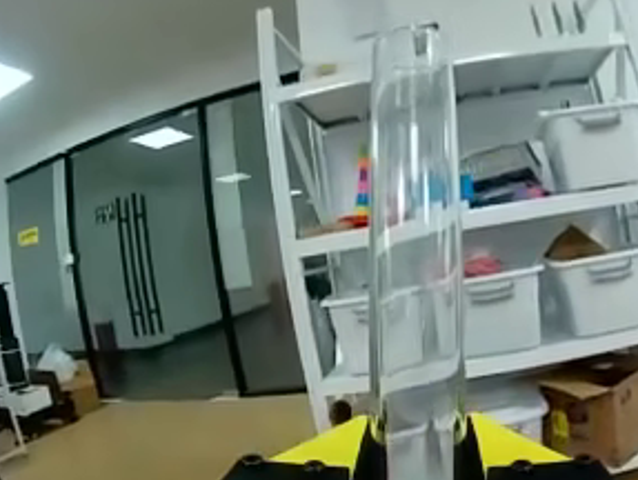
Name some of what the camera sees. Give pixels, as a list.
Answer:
- tube (414,287)

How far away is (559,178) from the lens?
1.255m

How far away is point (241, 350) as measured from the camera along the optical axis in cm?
348.9

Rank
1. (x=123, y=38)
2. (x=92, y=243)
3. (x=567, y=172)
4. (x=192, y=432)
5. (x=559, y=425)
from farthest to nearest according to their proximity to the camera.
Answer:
(x=92, y=243)
(x=123, y=38)
(x=192, y=432)
(x=559, y=425)
(x=567, y=172)

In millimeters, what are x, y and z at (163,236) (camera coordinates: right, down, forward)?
(-1285, -31, 3712)

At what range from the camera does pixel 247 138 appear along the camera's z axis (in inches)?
134.96

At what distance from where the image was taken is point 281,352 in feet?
11.046

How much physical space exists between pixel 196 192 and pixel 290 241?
94.67 inches

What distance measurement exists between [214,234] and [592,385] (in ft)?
9.485

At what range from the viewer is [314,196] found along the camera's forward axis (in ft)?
5.769

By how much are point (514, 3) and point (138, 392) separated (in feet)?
13.044

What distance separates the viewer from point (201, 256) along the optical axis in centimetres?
358.7

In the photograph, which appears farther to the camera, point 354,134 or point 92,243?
point 92,243

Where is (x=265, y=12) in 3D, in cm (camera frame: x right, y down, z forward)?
(-21.1, -74.8, 143.5)

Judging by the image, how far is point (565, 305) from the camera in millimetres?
1197

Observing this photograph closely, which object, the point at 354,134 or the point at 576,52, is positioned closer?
the point at 576,52

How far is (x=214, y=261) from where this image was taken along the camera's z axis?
11.573 feet

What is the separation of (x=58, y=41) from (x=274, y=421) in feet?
10.052
